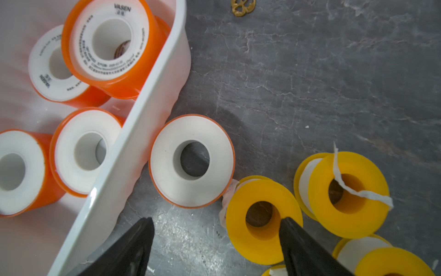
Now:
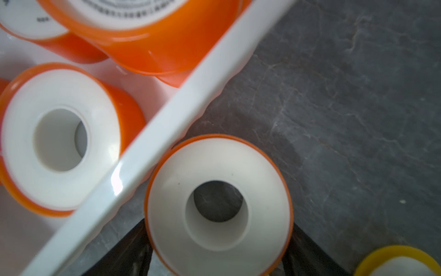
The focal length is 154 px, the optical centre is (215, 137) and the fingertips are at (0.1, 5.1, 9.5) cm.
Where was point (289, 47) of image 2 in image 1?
[212, 60]
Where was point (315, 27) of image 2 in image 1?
[224, 45]
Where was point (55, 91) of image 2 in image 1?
[83, 123]
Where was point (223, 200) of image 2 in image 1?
[199, 164]
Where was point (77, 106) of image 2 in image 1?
[97, 128]
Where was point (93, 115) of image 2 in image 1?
[106, 130]
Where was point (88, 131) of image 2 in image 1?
[105, 140]
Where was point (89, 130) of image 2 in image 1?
[106, 140]
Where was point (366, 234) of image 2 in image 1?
[293, 154]
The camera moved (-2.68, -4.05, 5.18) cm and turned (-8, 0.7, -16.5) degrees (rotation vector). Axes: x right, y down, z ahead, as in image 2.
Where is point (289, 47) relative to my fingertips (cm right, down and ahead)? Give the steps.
In image 1: (212, 60)
Lens distortion: small
Corrected for the turn = (212, 60) rotated by (8, -0.7, 16.5) degrees = (237, 34)
Disparity in x = 237 − 289 = -52 px
Pixels from centre = 237 − 215 = 22 px
Depth = (focal length × move right − pixels from centre × move ahead) / disparity = (154 × (-2.68) − 22 × 5.18) / (-52) = (-412.72 − 113.96) / (-52) = -526.68 / (-52) = 10.1 cm
Right of the camera ≈ 4.8 cm
Down from the camera ≈ -5.5 cm
Offset = (right, down, depth) − fingertips = (4.8, -5.5, 10.1) − (0.1, 5.1, 9.5) = (4.7, -10.6, 0.6) cm
Between the fingers? no
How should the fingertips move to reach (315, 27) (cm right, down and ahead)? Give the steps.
In image 1: (224, 45)
Lens distortion: small
Corrected for the turn = (224, 45) rotated by (8, -0.7, 16.5) degrees = (254, 20)
Disparity in x = 254 − 315 = -61 px
Pixels from centre = 254 − 215 = 39 px
Depth = (focal length × move right − pixels from centre × move ahead) / disparity = (154 × (-2.68) − 39 × 5.18) / (-61) = (-412.72 − 202.02) / (-61) = -614.74 / (-61) = 10.1 cm
Right of the camera ≈ 6.5 cm
Down from the camera ≈ -6.7 cm
Offset = (right, down, depth) − fingertips = (6.5, -6.7, 10.1) − (0.1, 5.1, 9.5) = (6.4, -11.8, 0.6) cm
Between the fingers? no
